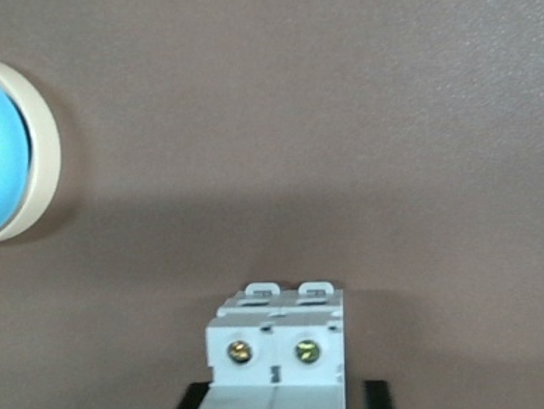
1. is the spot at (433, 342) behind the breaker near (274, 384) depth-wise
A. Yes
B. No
A
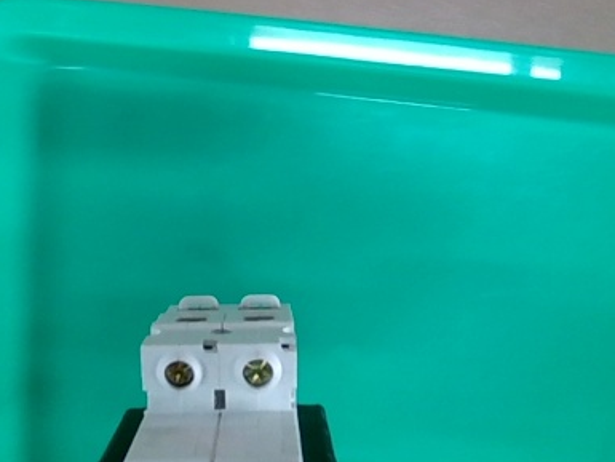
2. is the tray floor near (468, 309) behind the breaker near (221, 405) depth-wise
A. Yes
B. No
A
